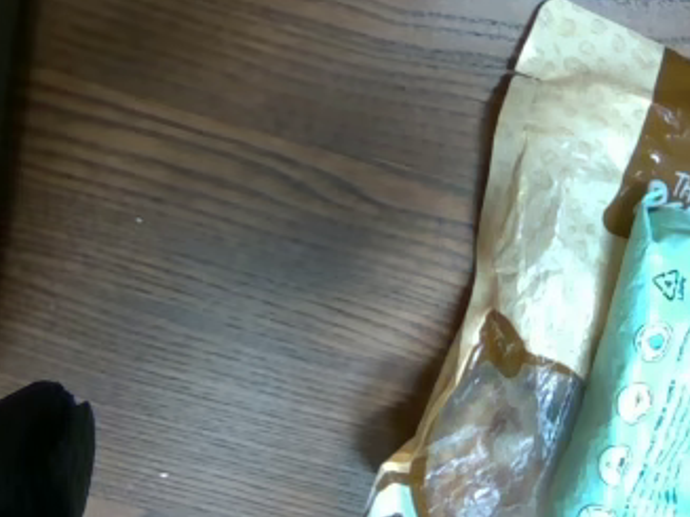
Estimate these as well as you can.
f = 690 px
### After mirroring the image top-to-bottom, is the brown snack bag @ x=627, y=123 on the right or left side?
right

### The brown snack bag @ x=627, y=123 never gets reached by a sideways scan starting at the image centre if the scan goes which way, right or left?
left

